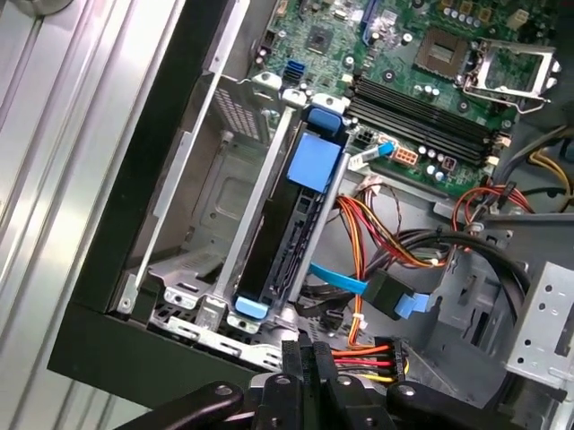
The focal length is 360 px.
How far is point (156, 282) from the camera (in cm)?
17.6
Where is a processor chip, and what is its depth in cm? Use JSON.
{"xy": [441, 54], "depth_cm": 32.4}
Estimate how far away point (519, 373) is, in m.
0.181
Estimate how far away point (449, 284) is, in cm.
28.5
